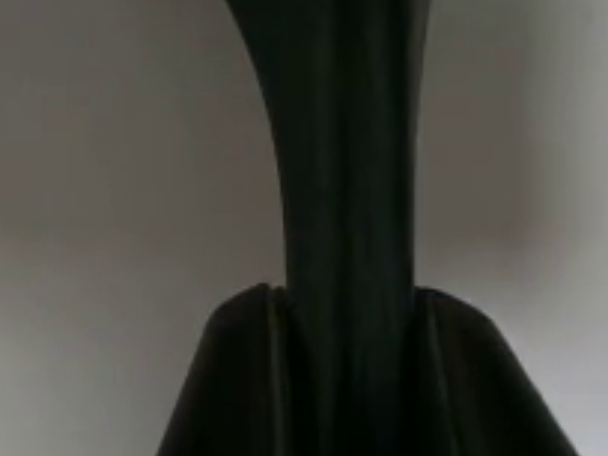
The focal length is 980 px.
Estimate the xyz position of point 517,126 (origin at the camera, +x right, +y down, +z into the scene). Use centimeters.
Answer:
(3.6, -1.7, 17.1)

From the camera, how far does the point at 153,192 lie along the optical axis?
17.0cm

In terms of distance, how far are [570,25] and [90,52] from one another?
0.264ft

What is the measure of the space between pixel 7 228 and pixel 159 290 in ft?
0.094

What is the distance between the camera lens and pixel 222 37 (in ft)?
0.543

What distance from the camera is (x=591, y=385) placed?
0.585ft

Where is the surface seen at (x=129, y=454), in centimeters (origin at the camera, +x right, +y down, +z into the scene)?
(-3.3, 4.2, 17.7)

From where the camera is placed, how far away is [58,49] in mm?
166

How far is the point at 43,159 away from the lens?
6.66 inches

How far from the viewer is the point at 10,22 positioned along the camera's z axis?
165 millimetres

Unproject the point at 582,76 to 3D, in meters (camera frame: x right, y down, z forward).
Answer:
(0.047, -0.025, 0.170)

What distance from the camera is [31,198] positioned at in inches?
6.70

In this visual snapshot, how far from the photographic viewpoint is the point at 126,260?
0.172 m

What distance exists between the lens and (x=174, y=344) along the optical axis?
0.572 feet
